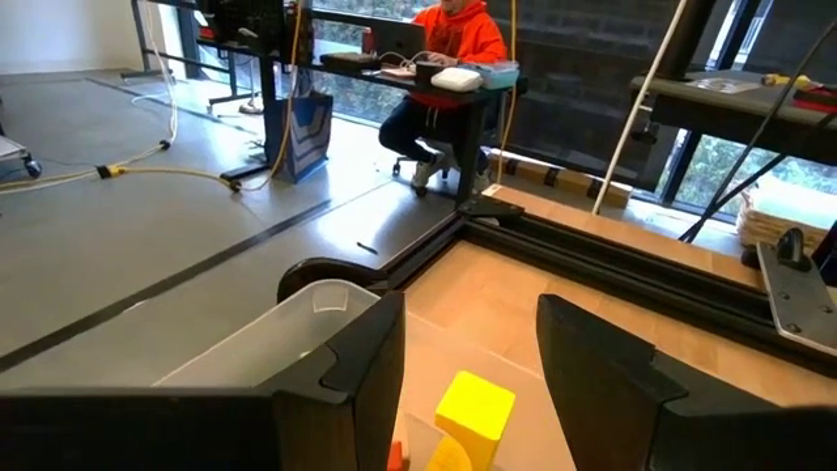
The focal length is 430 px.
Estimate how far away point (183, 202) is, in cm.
230.0
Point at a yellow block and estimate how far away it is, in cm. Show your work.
Location: (475, 406)
Endpoints: (438, 405), (501, 435)
Size in the image = √((501 − 438)² + (435 − 405)²) = 70 px
Real size ≈ 2.9 cm
Depth = focal length × real size / size in the image = 430 × 2.9 / 70 = 17.8 cm
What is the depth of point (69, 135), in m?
2.887
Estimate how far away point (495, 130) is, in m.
2.246
